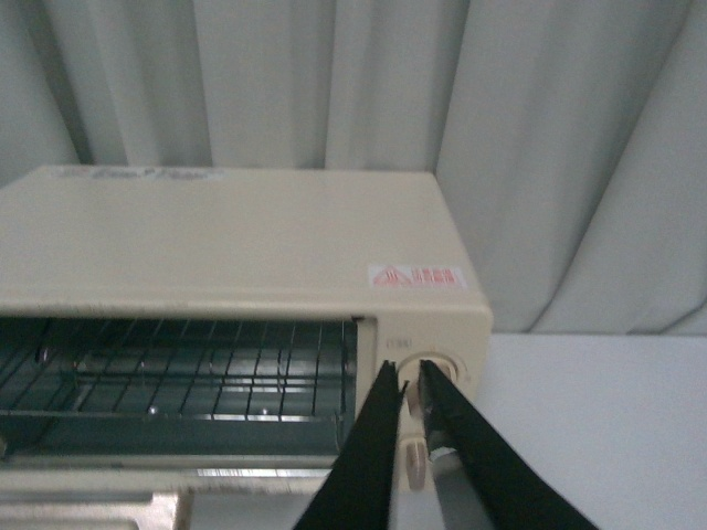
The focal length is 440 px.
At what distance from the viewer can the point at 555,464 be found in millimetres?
397

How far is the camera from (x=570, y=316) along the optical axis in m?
0.510

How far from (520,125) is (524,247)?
0.133 metres

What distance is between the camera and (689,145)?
14.39 inches

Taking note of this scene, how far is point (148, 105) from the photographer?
36.4cm

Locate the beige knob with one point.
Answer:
[413, 398]

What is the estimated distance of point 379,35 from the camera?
0.336 m

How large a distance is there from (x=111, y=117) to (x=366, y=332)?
1.006 feet

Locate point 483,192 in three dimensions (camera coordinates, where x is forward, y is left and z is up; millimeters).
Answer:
(413, -121, 73)

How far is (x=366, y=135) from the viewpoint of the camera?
382 mm

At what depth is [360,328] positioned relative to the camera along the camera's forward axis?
250mm

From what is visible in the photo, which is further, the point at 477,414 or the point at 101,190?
the point at 101,190

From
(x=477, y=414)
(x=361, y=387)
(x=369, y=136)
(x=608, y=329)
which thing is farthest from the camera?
(x=608, y=329)

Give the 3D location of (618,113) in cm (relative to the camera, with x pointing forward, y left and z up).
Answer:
(38.0, -23.0, 13.7)

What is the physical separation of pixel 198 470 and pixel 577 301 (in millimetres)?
439

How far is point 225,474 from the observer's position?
19.3 centimetres

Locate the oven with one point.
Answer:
(221, 237)

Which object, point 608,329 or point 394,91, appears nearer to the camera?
point 394,91

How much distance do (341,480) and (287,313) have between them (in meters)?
0.172
